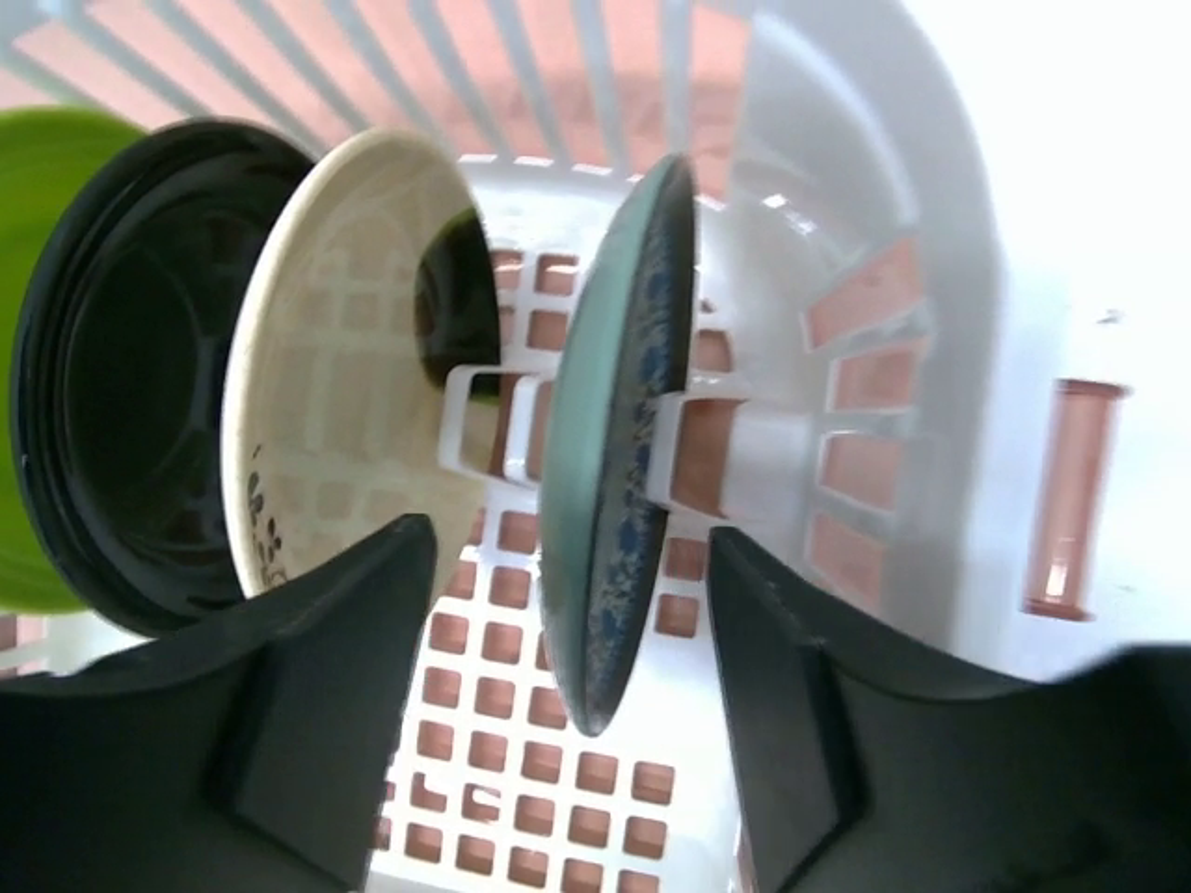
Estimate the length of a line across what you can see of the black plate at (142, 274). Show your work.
True span: about 12.1 cm
Edge pixels: (104, 614), (184, 124)
Apparent span = sqrt((184 - 104)^2 + (614 - 124)^2) = 496 px
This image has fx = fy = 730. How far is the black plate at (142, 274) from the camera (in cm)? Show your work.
Depth = focal length * true span / apparent span = 730 * 12.1 / 496 = 17.8 cm
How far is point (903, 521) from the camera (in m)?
0.143
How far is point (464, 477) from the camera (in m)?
0.263
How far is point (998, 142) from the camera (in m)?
0.116
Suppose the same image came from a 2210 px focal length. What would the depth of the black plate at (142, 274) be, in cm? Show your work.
Depth = focal length * true span / apparent span = 2210 * 12.1 / 496 = 53.9 cm
